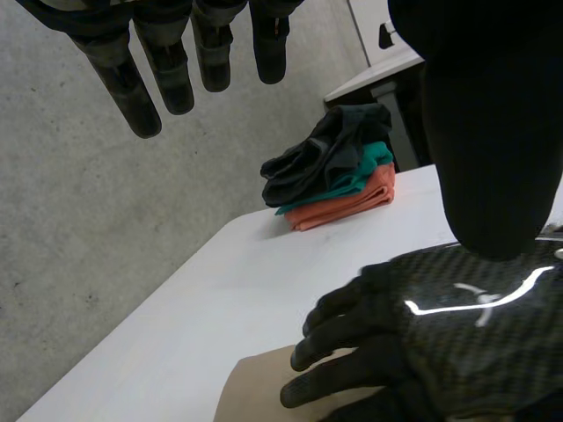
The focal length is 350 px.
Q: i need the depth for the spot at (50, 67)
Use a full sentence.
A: The picture puts the spot at (50, 67) at a depth of 648 mm.
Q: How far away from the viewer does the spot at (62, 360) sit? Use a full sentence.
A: The depth of the spot at (62, 360) is 573 mm.
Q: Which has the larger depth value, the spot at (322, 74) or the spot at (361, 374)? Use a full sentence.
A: In terms of distance to the camera, between the spot at (322, 74) and the spot at (361, 374) the larger belongs to the spot at (322, 74).
